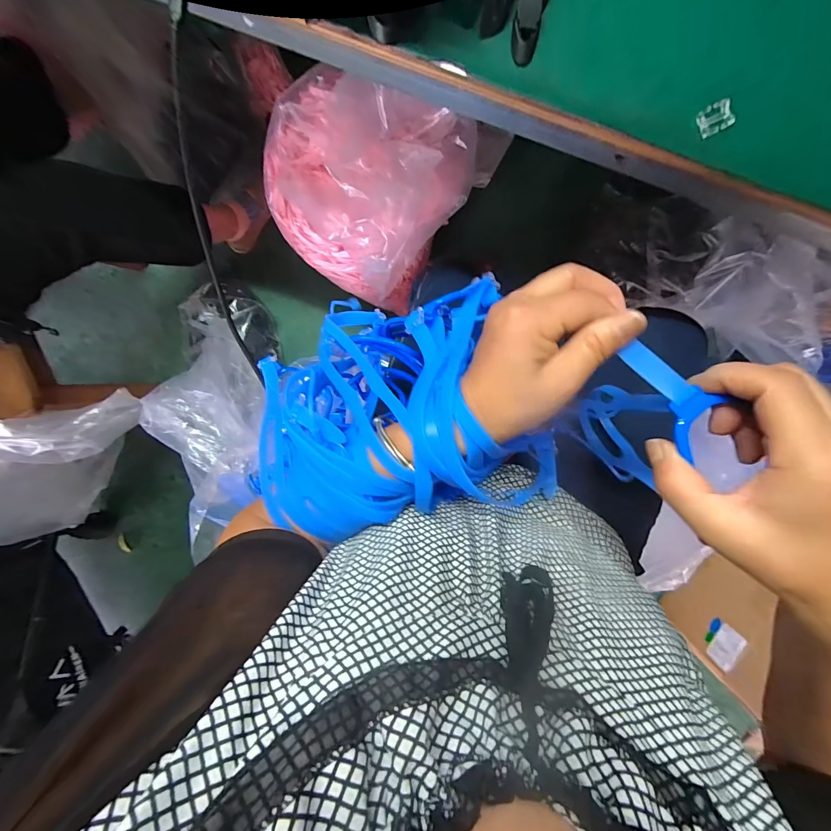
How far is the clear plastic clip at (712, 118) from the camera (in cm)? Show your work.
Edge pixels: (696, 127), (733, 110)
Actual span ≈ 2.7 cm
Apparent span = sqrt((733 - 696)^2 + (127 - 110)^2) = 41 px
Focal length ≈ 370 px
Depth = focal length * actual span / apparent span = 370 * 2.7 / 41 = 24.4 cm
